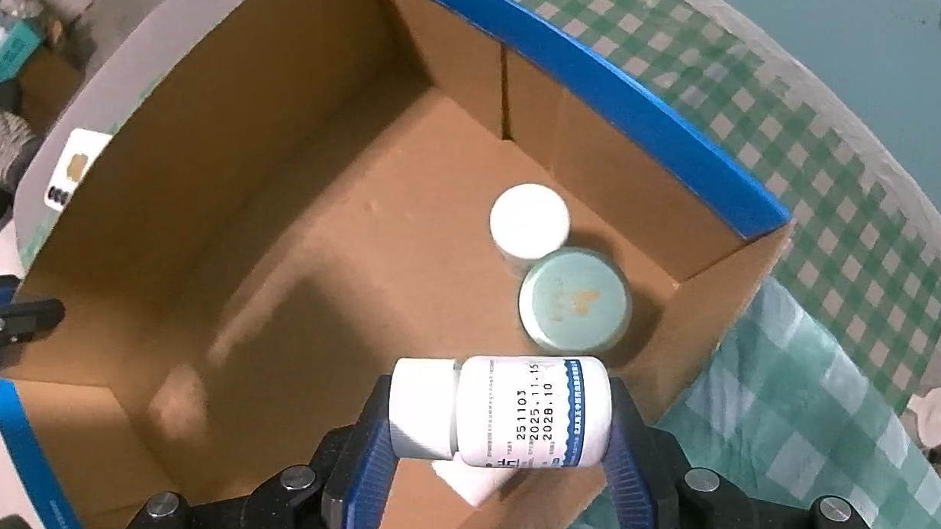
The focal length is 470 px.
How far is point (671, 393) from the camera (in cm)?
12.2
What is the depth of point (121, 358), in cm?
22.6
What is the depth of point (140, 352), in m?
0.233
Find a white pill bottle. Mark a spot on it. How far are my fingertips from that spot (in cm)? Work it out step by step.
Where the fingertips would meet: at (504, 400), depth ≈ 12.9 cm
White pill bottle: at (530, 412), depth ≈ 9.9 cm
Forward = object depth - fingertip depth = 9.9 - 12.9 = -3.0 cm
Right of the fingertips ≈ 0.5 cm
Down from the fingertips ≈ -0.6 cm
Straight-line distance = √(forward² + right² + down²) = √((-3.0)² + 0.5² + (-0.6)²) = 3.1 cm
